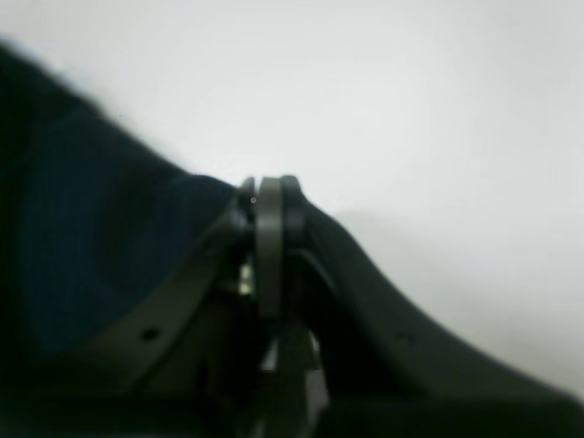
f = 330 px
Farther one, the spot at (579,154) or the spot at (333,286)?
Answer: spot at (579,154)
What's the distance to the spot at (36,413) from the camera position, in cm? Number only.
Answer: 4
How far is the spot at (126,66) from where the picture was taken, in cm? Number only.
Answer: 19
